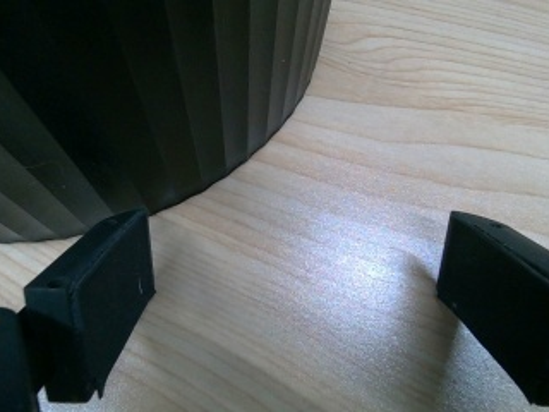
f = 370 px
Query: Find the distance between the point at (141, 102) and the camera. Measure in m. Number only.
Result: 0.072
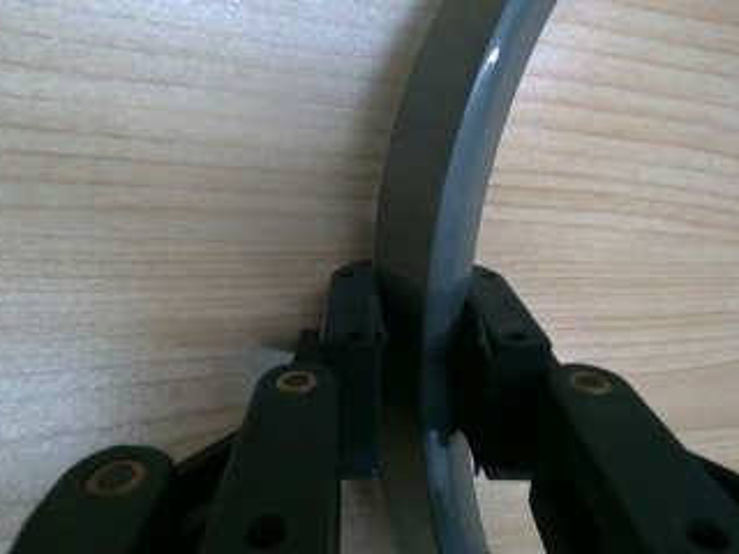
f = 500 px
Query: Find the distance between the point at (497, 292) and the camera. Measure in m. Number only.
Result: 0.089
